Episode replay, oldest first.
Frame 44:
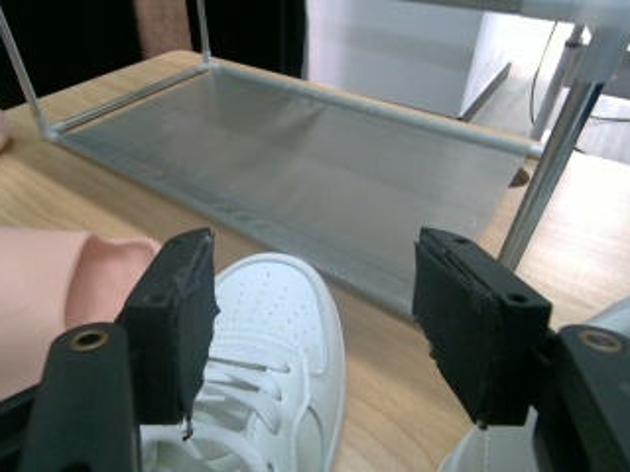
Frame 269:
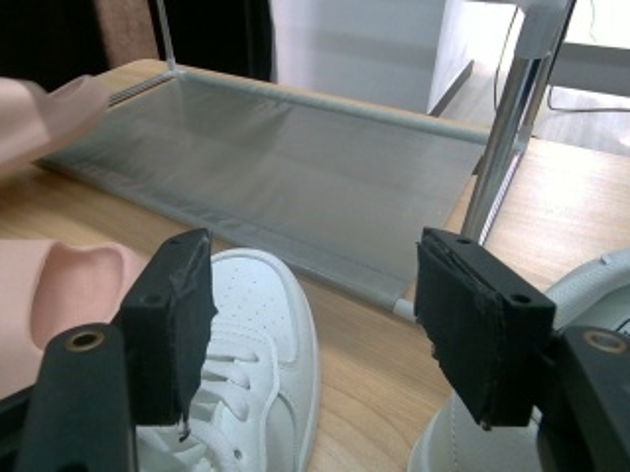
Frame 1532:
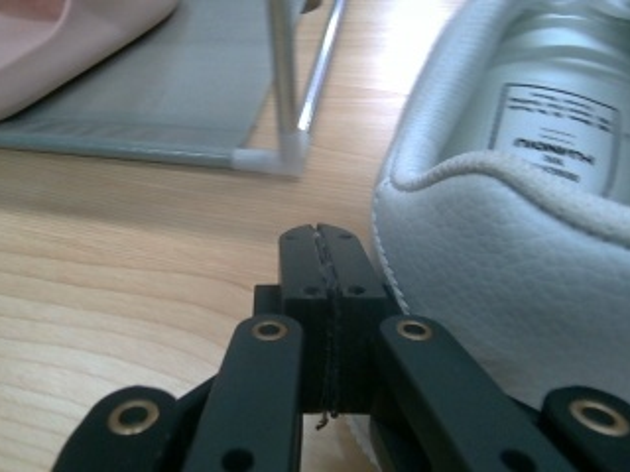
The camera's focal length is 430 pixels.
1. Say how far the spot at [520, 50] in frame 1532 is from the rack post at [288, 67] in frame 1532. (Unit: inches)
My estimate is 3.5 in.
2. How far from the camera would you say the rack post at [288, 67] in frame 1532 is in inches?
Around 6.8 in.
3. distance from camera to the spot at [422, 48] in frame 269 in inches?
It's 64.7 in away.
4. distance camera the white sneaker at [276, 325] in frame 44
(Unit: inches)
Estimated at 7.8 in.
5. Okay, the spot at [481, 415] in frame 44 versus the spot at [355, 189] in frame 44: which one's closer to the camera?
That's the spot at [481, 415] in frame 44.
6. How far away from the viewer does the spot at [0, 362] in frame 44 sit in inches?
The camera is 8.0 in from the spot at [0, 362] in frame 44.
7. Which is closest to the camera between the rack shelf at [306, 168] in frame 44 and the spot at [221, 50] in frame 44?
The rack shelf at [306, 168] in frame 44, I think.
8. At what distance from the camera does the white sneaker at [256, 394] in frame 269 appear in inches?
I'd say 6.1 in.
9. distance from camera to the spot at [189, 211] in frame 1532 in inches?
Looks like 8.0 in.
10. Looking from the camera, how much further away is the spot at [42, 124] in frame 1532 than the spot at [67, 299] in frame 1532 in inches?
Around 2.8 in deeper.
